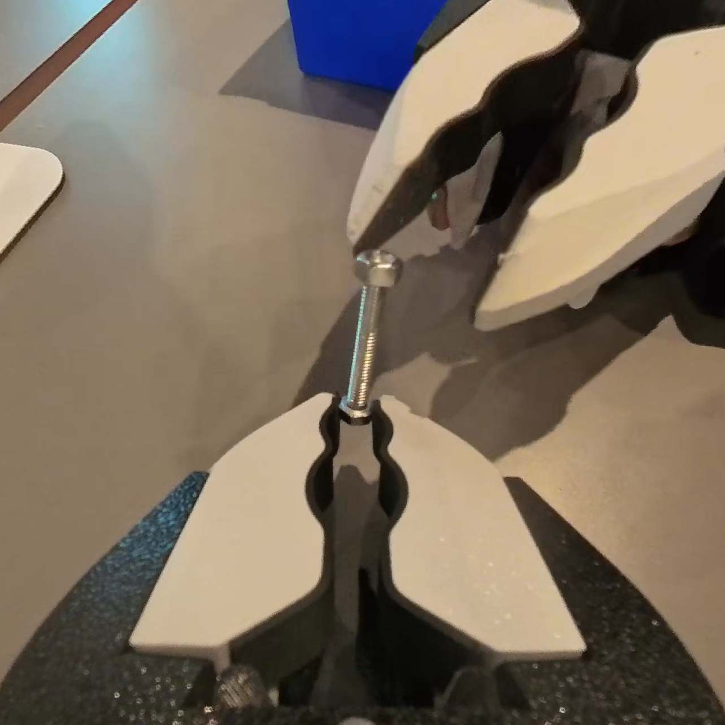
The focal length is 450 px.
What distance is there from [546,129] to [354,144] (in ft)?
0.51

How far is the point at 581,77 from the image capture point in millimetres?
147

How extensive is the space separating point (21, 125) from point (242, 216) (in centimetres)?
16.6

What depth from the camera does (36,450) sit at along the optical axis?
0.17 metres

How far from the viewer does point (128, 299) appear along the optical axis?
214 millimetres

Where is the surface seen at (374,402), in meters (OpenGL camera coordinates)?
(0.003, -0.012, -0.122)

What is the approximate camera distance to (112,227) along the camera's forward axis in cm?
24.3

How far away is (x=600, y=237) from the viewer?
0.10 meters

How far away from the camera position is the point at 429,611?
6.3cm

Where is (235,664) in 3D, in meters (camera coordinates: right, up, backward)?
(-0.018, -0.042, -0.057)

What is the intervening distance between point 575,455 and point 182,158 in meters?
0.26

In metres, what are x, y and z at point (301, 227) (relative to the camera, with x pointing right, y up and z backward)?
(-0.031, 0.066, -0.244)

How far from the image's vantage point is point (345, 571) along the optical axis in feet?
0.47

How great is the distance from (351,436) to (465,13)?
13.0 cm

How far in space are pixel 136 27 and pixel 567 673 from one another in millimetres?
464

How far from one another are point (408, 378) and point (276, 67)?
0.26 m

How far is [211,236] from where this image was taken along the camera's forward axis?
0.786 ft

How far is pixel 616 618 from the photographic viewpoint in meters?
0.06
